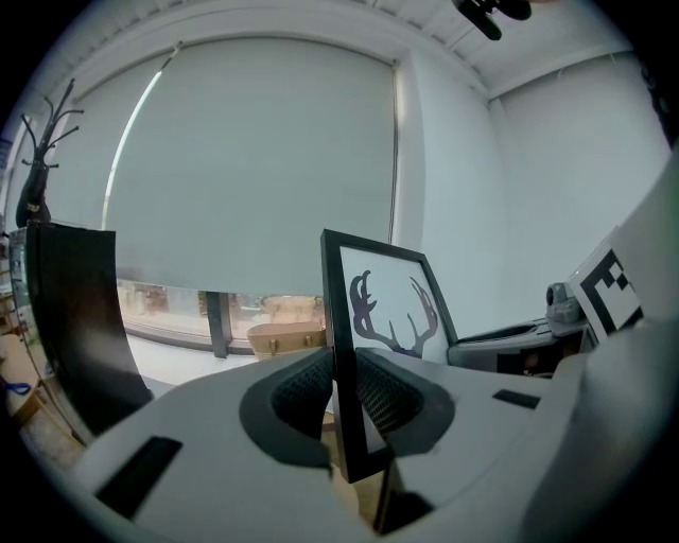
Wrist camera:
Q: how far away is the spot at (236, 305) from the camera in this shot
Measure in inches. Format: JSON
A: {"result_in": 33.0}
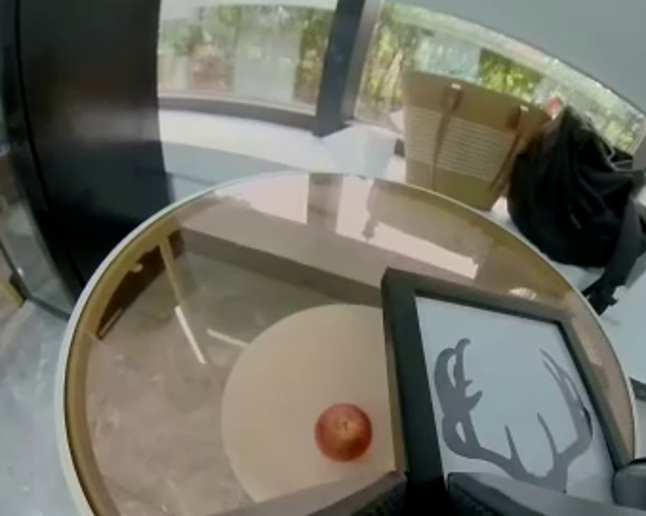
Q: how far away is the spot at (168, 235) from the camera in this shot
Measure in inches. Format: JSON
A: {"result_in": 14.2}
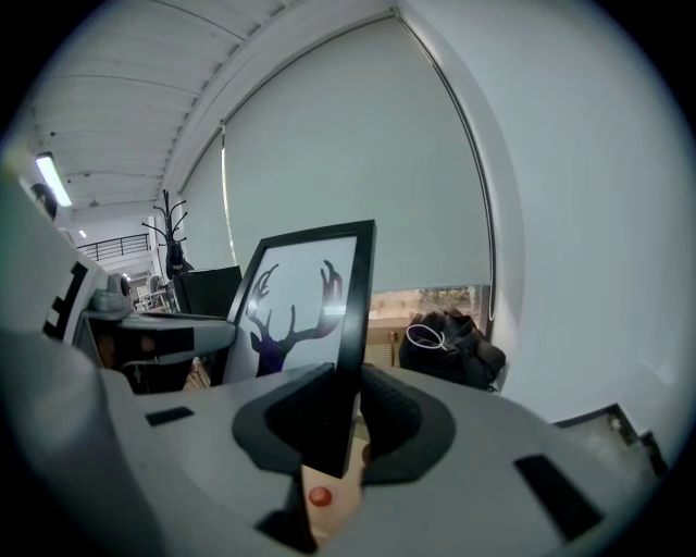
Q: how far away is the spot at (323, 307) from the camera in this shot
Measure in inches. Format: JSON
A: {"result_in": 5.2}
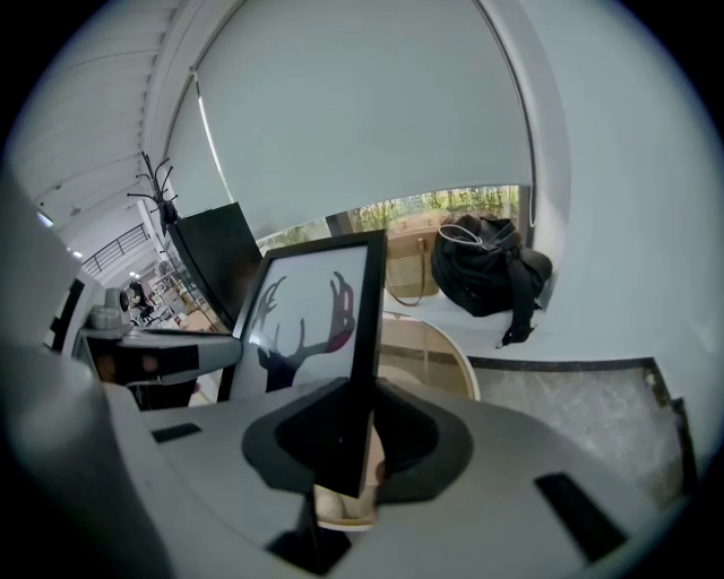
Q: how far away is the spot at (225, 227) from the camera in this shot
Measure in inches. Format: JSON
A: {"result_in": 26.7}
